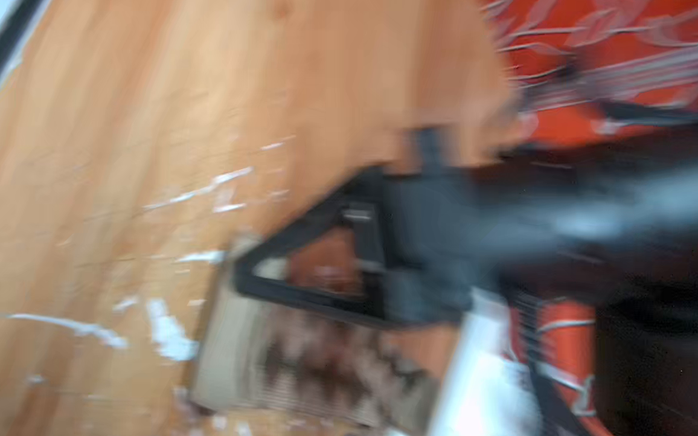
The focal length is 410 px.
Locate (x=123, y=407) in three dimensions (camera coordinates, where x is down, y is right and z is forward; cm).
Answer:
(8.1, -10.2, 16.4)

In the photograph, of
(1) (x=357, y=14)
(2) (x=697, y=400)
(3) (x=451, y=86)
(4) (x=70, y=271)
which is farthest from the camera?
(3) (x=451, y=86)

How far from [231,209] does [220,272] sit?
3.5 cm

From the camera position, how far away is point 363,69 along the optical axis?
36.2 cm

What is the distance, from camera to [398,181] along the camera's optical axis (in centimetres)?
16.6

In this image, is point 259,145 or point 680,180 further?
point 259,145

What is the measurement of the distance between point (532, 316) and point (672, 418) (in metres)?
0.07

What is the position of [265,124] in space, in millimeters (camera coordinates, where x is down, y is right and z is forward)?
(-55, -54, 253)

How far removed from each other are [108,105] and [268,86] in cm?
11.3

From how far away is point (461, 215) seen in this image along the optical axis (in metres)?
0.15

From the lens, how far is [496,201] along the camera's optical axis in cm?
16.7

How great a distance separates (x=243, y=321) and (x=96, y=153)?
11.2cm

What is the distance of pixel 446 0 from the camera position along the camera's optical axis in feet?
1.76

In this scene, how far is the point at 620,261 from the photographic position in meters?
0.17

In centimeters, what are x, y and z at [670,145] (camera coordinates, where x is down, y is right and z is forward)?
(-2.3, 10.7, 17.0)

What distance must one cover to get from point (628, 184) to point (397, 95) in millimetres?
276

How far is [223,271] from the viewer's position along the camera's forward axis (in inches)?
8.48

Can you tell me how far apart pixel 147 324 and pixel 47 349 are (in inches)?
1.78

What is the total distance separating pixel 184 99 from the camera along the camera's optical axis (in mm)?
200

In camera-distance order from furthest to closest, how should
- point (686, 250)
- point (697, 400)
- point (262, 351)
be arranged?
point (262, 351), point (697, 400), point (686, 250)

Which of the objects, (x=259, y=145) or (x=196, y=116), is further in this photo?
(x=259, y=145)

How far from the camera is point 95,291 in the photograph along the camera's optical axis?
0.15m

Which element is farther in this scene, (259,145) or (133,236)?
(259,145)
